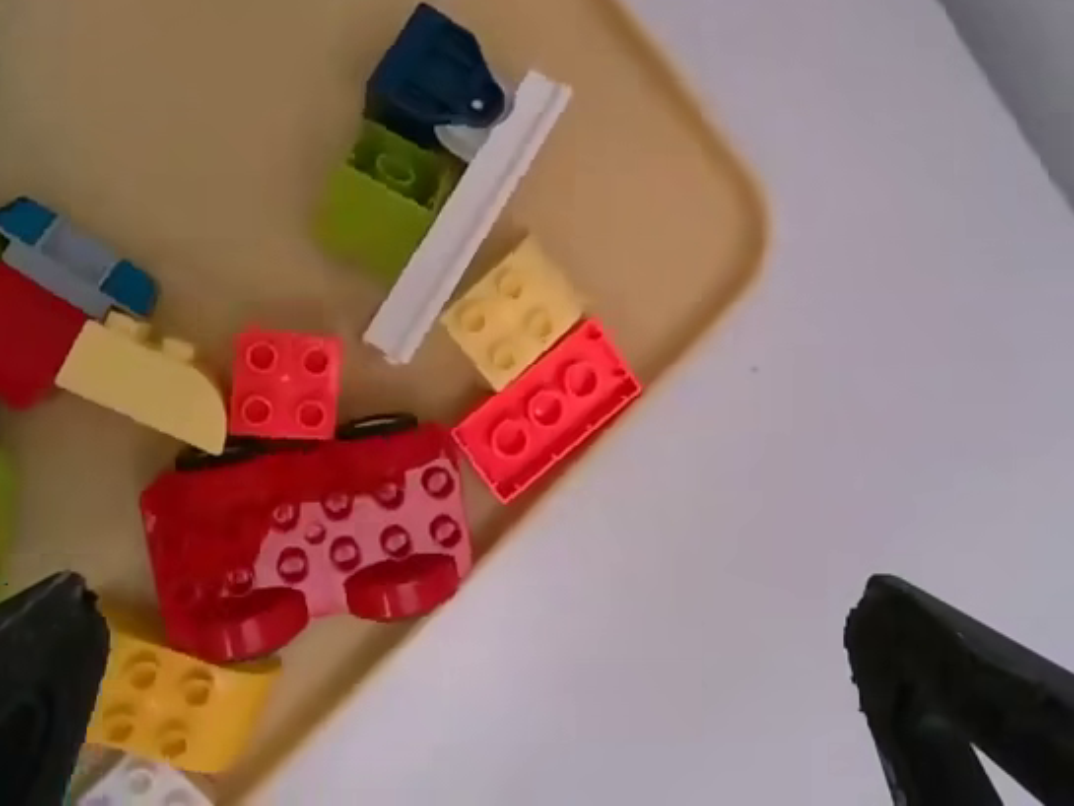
[request] Hey, how wide's the red block at (546, 408)?
[reply] about 3.2 cm
[request] Hey, how wide's the pale yellow block at (515, 312)?
[reply] about 3.2 cm
[request] From end to end, how long is the red block at (546, 408)?
[reply] about 6.5 cm
[request] When you look at this photo, can you tell me which of the two, the red block at (546, 408) or the orange-yellow block at (176, 700), is positioned farther away from the camera that took it?
[reply] the red block
